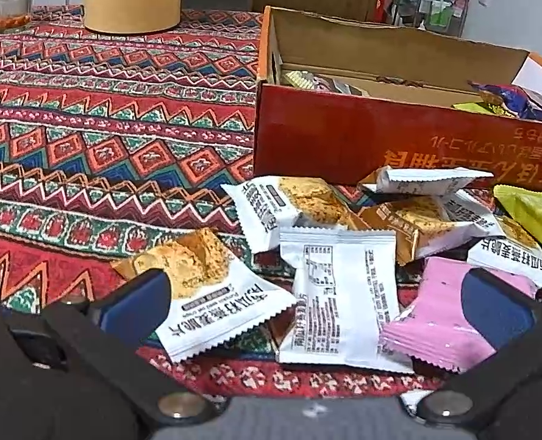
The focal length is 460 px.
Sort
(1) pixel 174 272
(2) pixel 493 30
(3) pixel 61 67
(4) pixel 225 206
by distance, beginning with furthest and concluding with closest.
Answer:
(2) pixel 493 30 > (3) pixel 61 67 > (4) pixel 225 206 > (1) pixel 174 272

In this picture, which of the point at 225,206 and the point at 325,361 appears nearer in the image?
the point at 325,361

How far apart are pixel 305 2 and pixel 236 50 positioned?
702mm

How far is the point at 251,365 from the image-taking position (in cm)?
19.6

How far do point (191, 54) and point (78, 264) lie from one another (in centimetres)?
33.6

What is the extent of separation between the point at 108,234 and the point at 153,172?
67 mm

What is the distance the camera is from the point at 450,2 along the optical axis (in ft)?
5.67

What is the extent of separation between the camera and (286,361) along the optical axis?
19.2 centimetres

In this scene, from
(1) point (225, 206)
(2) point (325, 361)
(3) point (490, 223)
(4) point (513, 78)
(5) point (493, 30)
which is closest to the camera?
(2) point (325, 361)

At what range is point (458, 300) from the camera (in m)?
0.20

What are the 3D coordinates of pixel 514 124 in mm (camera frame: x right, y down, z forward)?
(167, -63, 277)

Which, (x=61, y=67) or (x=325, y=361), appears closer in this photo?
(x=325, y=361)

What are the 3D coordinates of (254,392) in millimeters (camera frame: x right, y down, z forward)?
(-8, 74, 185)

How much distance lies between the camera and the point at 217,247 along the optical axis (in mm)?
226

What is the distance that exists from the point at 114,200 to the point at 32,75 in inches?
9.65

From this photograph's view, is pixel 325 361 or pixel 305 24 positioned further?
pixel 305 24

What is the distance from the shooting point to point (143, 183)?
291 mm

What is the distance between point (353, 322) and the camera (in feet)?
0.67

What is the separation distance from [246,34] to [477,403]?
59.8cm

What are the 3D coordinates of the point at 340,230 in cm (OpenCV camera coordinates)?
(3.8, 0.6, 25.0)

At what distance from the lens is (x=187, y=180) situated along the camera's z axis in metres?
0.30

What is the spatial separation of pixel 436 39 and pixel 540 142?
225 millimetres

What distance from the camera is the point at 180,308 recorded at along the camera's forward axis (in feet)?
0.67
